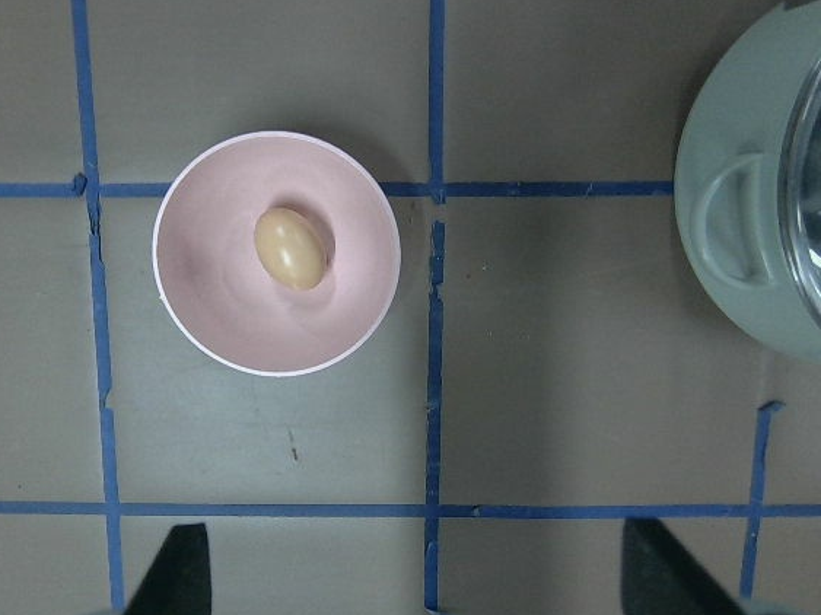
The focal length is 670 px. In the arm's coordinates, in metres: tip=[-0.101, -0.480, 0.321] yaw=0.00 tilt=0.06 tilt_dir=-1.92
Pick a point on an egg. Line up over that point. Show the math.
Egg: at (290, 249)
Spot straight below the gripper: (384, 304)
Gap right in the image ≈ -0.060 m
Gap up in the image ≈ 0.044 m
Image right, in the arm's axes = (cos(yaw), sin(yaw)) = (cos(0.00), sin(0.00)) = (1.000, 0.000)
Image up, in the arm's axes = (-sin(yaw), cos(yaw)) = (0.000, 1.000)
Move = gap right * image right + gap up * image up = -0.060 * (1.000, 0.000) + 0.044 * (0.000, 1.000) = (-0.060, 0.044) m
New position = tip + move = (-0.101, -0.480) + (-0.060, 0.044) = (-0.161, -0.436) m
Distance to move = sqrt((-0.060)^2 + 0.044^2) = 0.074 m
Lined up already (within 0.02 m)? 0.074 >= 0.02, so no
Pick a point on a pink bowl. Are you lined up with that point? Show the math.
Pink bowl: at (255, 324)
Spot straight below the gripper: (384, 304)
Gap right in the image ≈ -0.088 m
Gap up in the image ≈ -0.009 m
Image right, in the arm's axes = (cos(yaw), sin(yaw)) = (cos(0.00), sin(0.00)) = (1.000, 0.000)
Image up, in the arm's axes = (-sin(yaw), cos(yaw)) = (0.000, 1.000)
Move = gap right * image right + gap up * image up = -0.088 * (1.000, 0.000) + (-0.009) * (0.000, 1.000) = (-0.088, -0.009) m
New position = tip + move = (-0.101, -0.480) + (-0.088, -0.009) = (-0.189, -0.489) m
Distance to move = sqrt((-0.088)^2 + (-0.009)^2) = 0.088 m
Lined up (within 0.02 m)? 0.088 >= 0.02, so no
